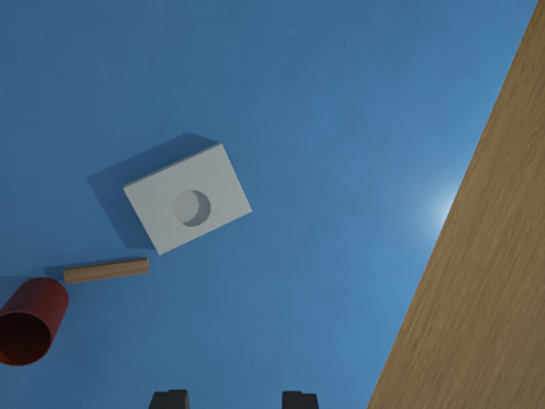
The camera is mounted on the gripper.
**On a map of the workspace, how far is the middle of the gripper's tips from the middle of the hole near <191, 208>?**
~0.7 inches

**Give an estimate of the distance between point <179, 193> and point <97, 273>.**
~4.4 inches

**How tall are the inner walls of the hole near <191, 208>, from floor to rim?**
~0.2 inches

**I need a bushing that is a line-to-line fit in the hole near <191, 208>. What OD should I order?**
~1.5 inches

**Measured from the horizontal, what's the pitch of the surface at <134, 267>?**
~0°

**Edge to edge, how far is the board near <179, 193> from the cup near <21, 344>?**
~3.8 inches

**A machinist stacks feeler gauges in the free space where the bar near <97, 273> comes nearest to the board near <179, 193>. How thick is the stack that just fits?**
~0.5 inches

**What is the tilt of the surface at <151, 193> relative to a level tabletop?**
~0°

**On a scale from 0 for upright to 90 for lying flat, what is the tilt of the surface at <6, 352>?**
~0°

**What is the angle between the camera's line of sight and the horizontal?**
~70°

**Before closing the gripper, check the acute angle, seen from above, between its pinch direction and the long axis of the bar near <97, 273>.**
~4°

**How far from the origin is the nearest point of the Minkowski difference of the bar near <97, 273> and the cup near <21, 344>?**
~0.2 inches

